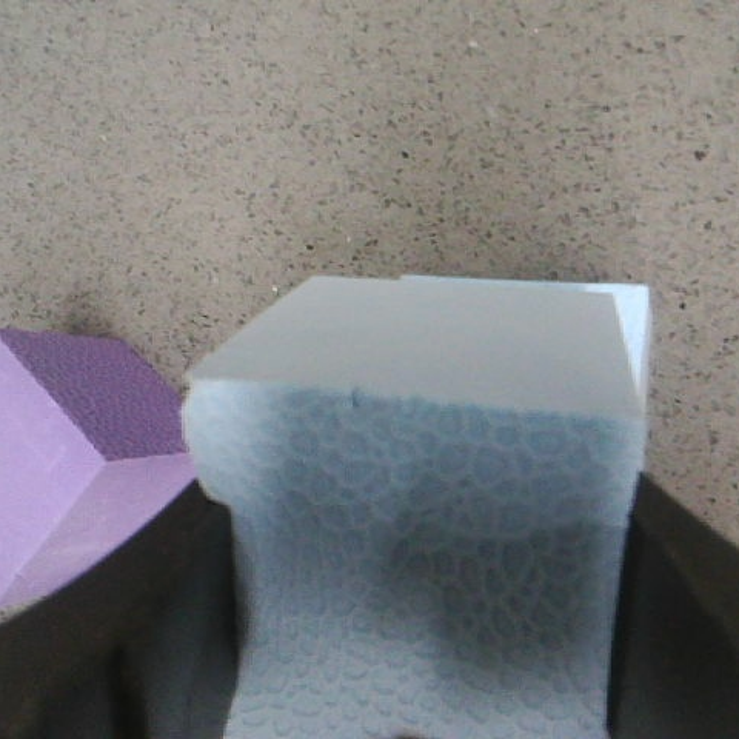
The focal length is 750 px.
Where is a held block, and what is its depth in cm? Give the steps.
Pixel: (424, 510)
Endpoints: (228, 508), (631, 508)
Apparent size = 631 - 228 = 403 px
Actual size ~ 5.0 cm
Distance from the camera = focal length * actual size / apparent size = 750 * 5.0 / 403 = 9.3 cm
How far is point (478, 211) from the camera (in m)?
0.247
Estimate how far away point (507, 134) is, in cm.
24.7
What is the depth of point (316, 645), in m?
0.100
